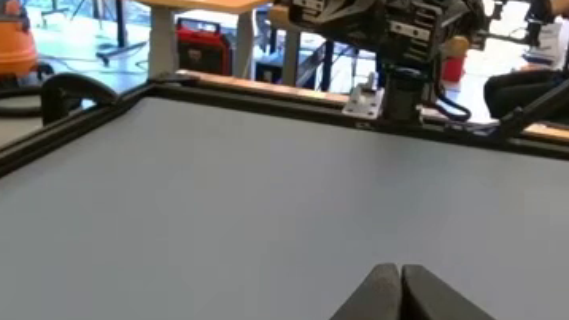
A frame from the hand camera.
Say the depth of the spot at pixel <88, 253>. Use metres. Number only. 0.394
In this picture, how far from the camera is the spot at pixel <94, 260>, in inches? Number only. 15.2
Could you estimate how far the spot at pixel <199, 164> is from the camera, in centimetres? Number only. 56.9
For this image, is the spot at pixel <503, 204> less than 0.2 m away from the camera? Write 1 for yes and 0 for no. 0
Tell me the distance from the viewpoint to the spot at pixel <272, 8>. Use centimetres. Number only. 210.2
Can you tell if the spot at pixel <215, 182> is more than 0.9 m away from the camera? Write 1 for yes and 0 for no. 0
